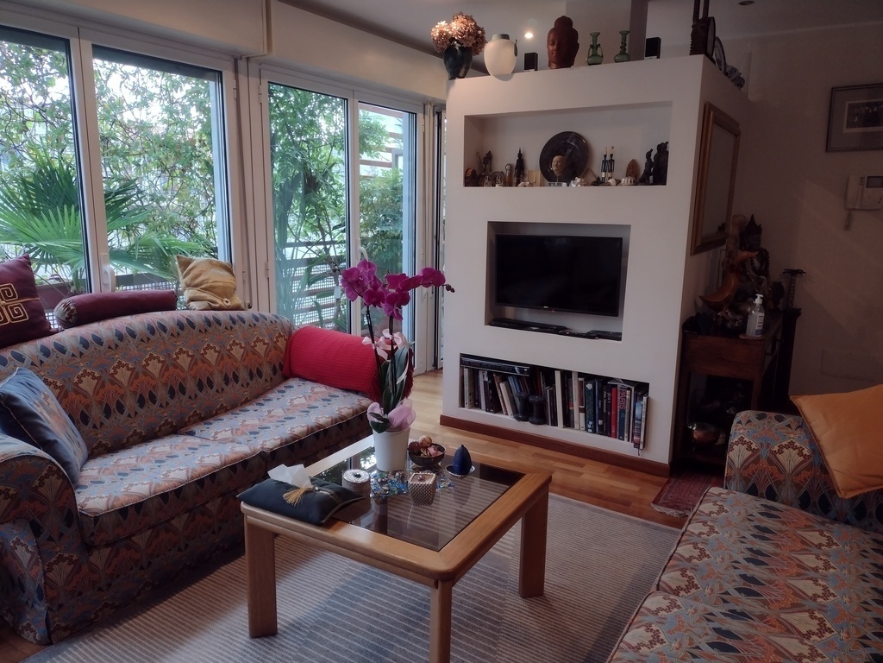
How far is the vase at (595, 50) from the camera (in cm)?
352.5
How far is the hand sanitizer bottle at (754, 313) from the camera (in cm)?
339.3
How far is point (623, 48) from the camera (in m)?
3.412
